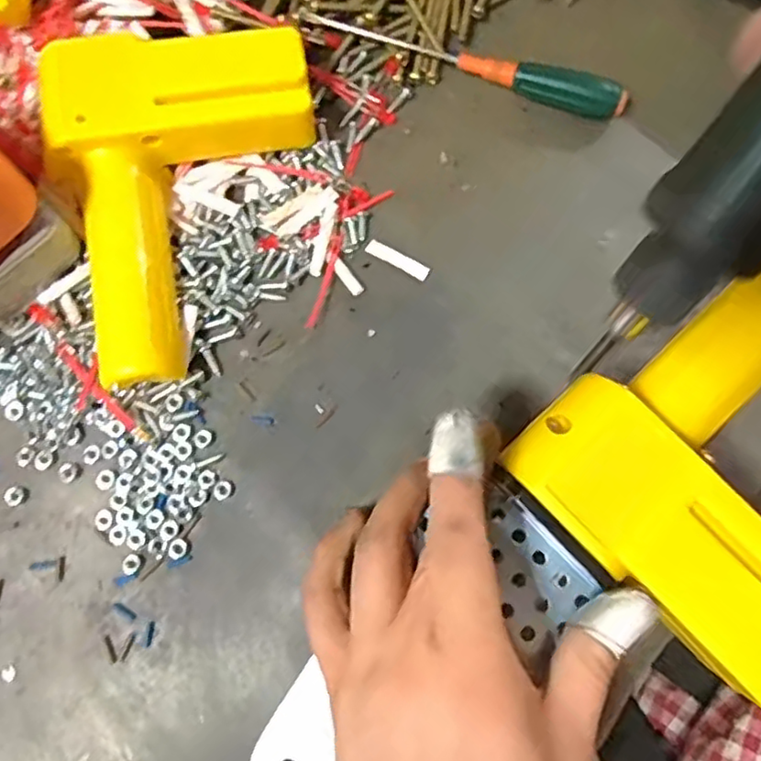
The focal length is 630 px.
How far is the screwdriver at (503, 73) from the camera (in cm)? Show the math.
Edges: (304, 11), (619, 114)
True size parallel to the image plane ≈ 15.2 cm
Size in pixels = √((619 - 304)² + (114 - 11)²) = 331 px
Depth = focal length · true size / size in pixels = 630 · 15.2 / 331 = 28.9 cm
